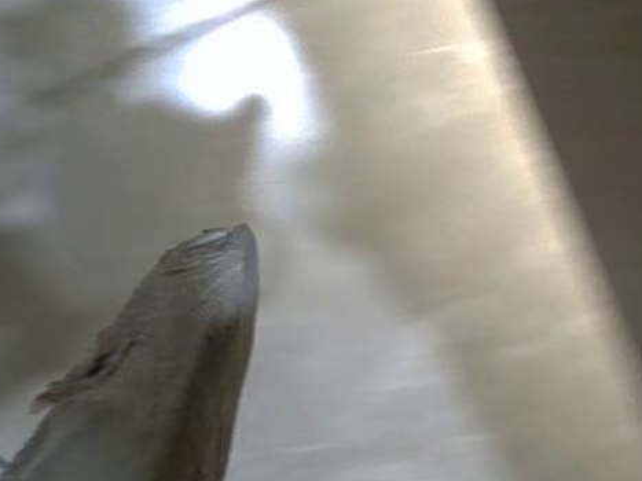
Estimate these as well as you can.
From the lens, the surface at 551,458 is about 0.709 m away.
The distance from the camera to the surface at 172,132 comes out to 0.627 m.
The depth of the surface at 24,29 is 0.605 m.
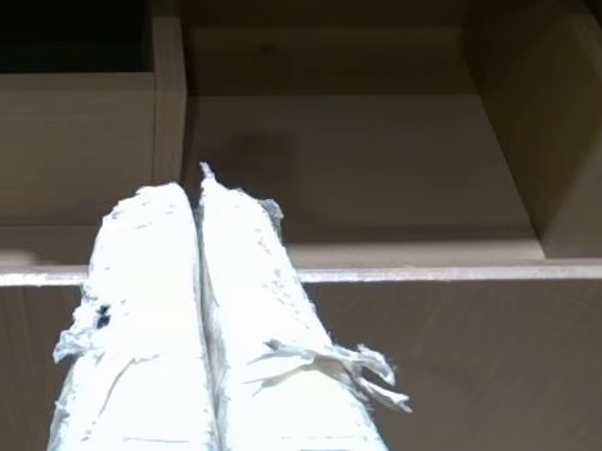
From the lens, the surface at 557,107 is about 0.604 m away.
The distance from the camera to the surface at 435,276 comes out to 0.313 m.
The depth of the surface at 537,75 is 0.629 m.
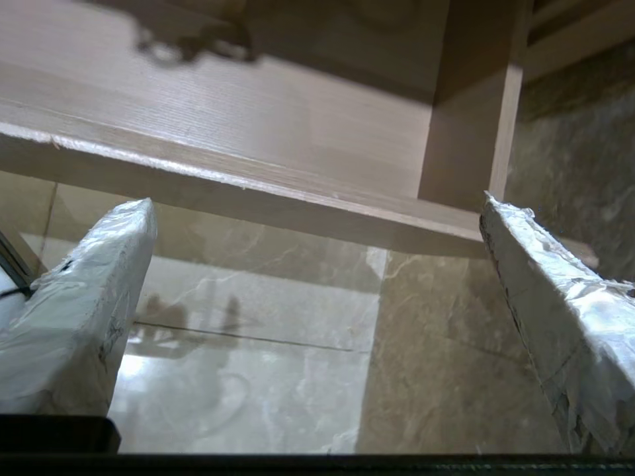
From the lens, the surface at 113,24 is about 0.417 m away.
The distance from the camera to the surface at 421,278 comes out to 0.722 m.
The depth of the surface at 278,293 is 0.763 m.
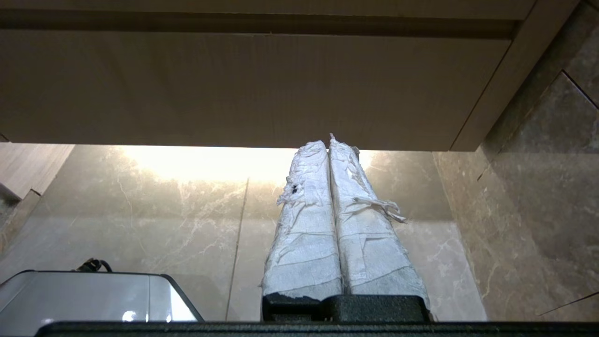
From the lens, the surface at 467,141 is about 0.675 m away.
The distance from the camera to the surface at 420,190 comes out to 0.897 m.
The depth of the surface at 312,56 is 0.517 m.
